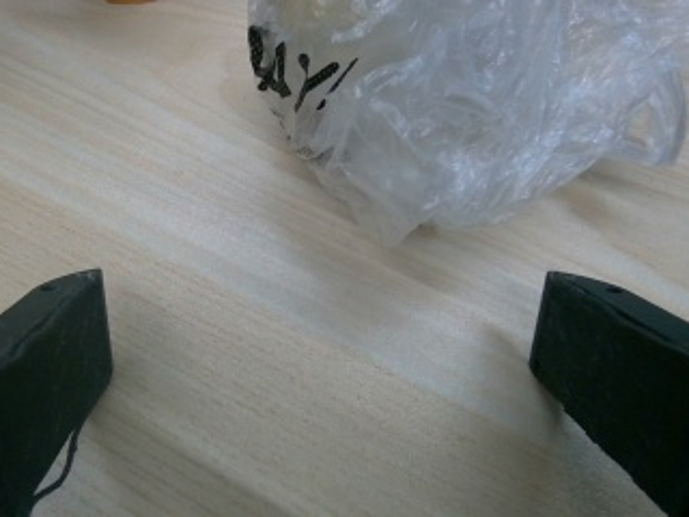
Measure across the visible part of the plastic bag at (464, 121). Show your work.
Real size ≈ 8.7 cm
Edges: (280, 121), (685, 121)
Size in pixels = 685 - 280 = 405 px
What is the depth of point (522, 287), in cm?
10.8
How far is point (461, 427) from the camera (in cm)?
9.4
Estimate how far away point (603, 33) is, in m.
0.10
